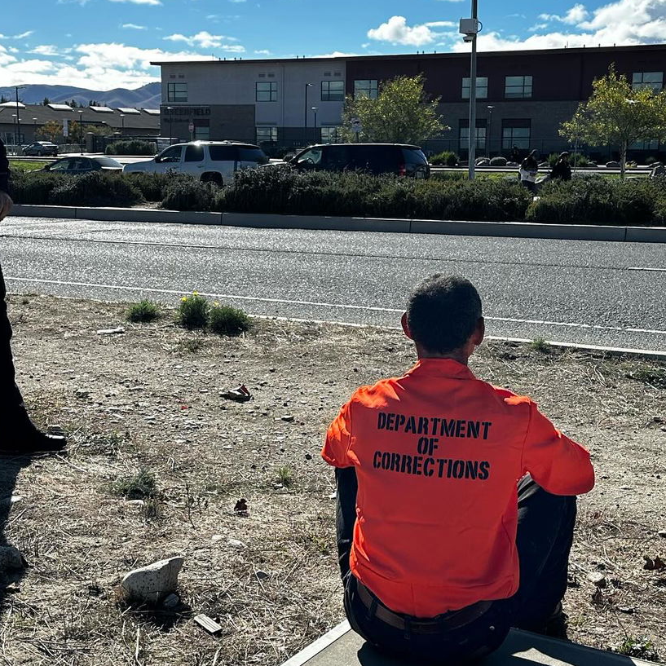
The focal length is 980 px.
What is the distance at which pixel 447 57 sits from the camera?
70196 millimetres

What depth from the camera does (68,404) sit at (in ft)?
18.0

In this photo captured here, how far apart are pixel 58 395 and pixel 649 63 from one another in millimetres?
67029

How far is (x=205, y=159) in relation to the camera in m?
27.7

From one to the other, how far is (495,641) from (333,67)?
246ft

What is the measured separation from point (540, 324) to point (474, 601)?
573cm

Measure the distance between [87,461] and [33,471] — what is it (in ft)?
0.86

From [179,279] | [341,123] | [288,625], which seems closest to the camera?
[288,625]

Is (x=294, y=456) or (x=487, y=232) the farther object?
(x=487, y=232)

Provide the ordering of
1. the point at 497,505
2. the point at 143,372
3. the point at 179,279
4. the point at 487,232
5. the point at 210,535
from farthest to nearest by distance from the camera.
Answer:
the point at 487,232
the point at 179,279
the point at 143,372
the point at 210,535
the point at 497,505

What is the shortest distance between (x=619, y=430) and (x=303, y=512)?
195 centimetres

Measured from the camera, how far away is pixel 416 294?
2616mm

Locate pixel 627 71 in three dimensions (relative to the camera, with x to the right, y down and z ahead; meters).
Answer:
(20.04, -17.82, 65.78)

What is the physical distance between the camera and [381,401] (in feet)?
8.58

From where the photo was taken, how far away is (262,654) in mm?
3032

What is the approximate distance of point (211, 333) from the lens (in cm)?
738

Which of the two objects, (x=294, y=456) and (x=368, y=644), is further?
(x=294, y=456)

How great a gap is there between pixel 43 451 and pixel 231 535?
4.42 ft

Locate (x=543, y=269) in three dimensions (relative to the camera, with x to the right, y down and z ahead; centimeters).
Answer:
(257, -78, 1187)

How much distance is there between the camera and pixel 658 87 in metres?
65.6

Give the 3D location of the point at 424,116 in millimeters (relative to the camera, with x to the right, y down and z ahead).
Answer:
(5465, -12941, 58137)

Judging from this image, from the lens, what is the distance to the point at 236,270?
11.9 metres
